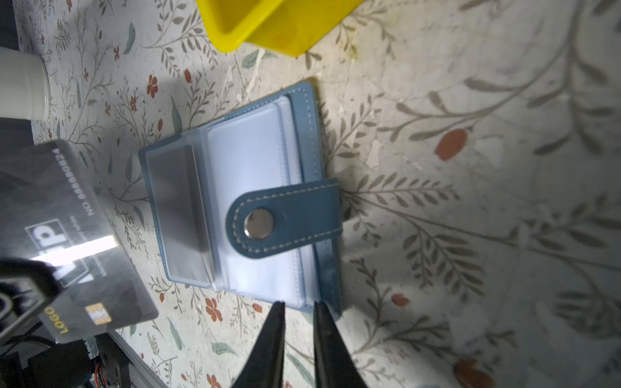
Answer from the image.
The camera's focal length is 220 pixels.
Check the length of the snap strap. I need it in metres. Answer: 0.043 metres
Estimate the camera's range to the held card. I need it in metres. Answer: 0.093 metres
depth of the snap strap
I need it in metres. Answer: 0.076 metres
